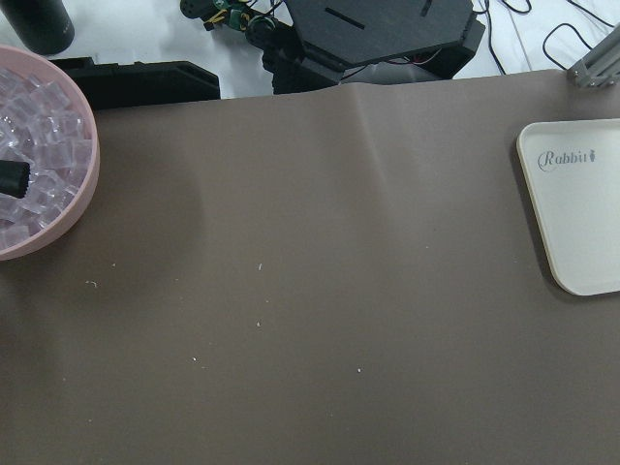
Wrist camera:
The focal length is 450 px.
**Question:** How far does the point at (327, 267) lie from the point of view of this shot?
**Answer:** 0.49 m

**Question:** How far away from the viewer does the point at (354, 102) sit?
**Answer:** 0.55 m

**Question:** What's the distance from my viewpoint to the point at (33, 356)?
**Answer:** 0.42 m

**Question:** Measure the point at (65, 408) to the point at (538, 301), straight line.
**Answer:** 0.50 m

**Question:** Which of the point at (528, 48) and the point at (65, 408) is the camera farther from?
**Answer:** the point at (528, 48)

